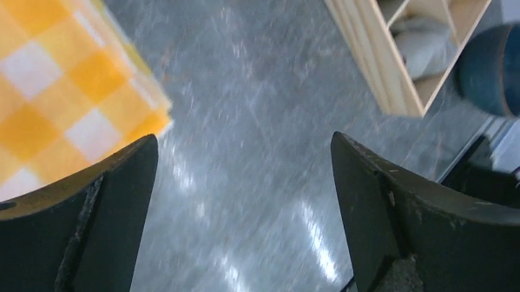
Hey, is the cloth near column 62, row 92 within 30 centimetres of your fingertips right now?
Yes.
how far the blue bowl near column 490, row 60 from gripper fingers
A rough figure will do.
Approx. 18 inches.
